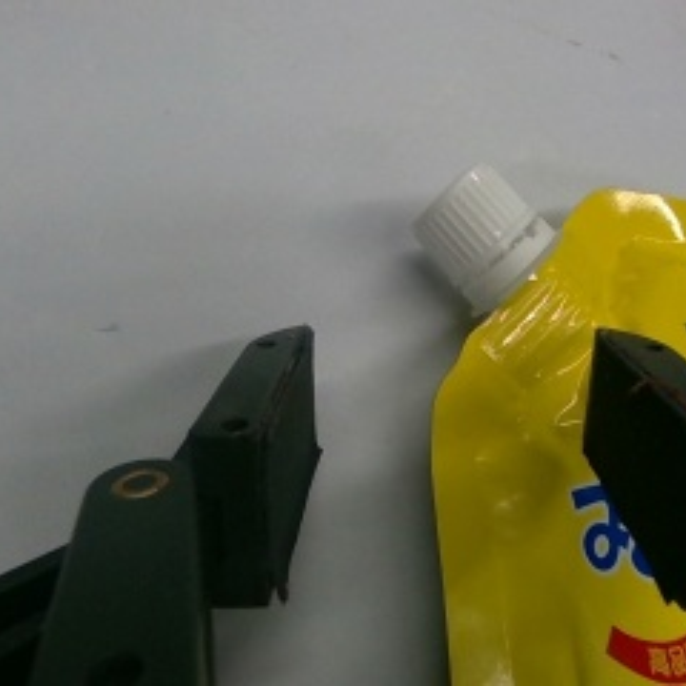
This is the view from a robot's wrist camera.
What's the 3D distance the pouch located at [527, 544] to the white screw cap located at [481, 235]? Use inches.
approx. 2.2 in
How much distance separates the camera from the white screw cap located at [481, 235]? Use inches.
approx. 4.6 in
How broad is the white screw cap located at [481, 235]? Use inches.
approx. 0.9 in
i need the depth for the pouch located at [527, 544]
Use inches.
approx. 3.9 in
